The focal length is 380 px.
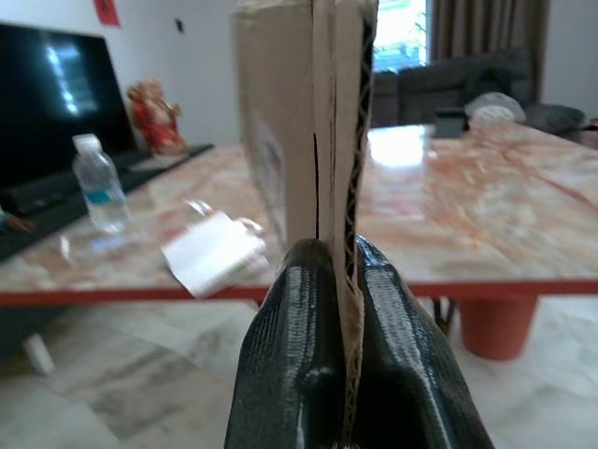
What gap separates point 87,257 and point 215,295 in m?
0.221

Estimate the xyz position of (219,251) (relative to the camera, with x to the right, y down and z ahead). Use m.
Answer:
(-0.088, 0.032, 0.397)

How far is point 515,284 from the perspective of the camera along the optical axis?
317mm

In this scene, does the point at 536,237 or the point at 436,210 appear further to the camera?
the point at 436,210

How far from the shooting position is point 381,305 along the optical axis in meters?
0.065

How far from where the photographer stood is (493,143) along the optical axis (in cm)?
78.6

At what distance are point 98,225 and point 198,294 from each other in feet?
0.944

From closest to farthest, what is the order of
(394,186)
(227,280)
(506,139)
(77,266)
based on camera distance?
(227,280), (77,266), (394,186), (506,139)

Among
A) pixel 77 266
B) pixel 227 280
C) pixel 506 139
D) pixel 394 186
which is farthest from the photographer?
pixel 506 139

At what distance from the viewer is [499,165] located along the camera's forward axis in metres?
0.632

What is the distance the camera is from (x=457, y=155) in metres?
0.717

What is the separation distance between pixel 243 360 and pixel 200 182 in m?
0.732

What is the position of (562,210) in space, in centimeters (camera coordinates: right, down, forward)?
(30.1, -1.2, 43.5)

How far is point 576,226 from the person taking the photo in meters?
0.394

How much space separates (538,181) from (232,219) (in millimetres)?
439

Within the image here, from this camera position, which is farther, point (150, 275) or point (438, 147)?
point (438, 147)

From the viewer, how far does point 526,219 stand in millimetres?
423

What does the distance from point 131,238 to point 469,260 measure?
1.396ft

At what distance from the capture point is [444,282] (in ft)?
1.074

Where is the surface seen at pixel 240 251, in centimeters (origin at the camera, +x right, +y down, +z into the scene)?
(-6.4, 3.1, 38.7)

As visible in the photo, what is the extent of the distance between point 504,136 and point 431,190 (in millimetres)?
419

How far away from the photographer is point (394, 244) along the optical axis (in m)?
0.401
